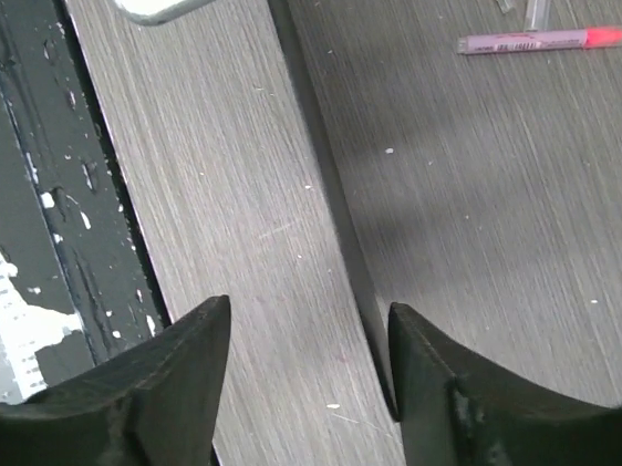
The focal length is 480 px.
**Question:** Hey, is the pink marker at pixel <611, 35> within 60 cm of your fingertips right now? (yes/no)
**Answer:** Yes

